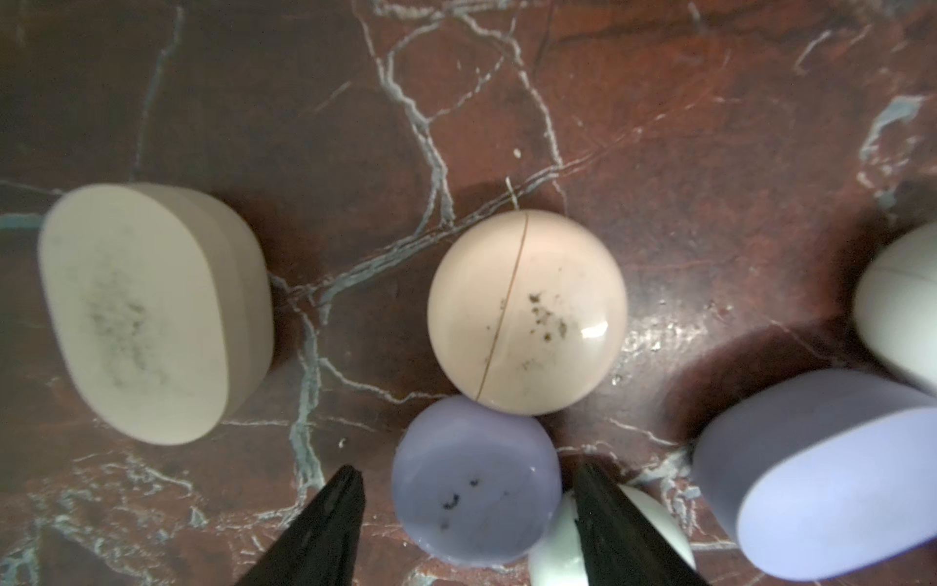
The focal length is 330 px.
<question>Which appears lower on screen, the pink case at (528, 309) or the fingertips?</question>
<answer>the fingertips</answer>
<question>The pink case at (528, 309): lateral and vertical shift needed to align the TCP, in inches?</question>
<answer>0.5 in to the right, 2.0 in up</answer>
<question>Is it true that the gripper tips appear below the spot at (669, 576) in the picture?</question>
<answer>no</answer>
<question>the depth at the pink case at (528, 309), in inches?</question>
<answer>2.9 in</answer>
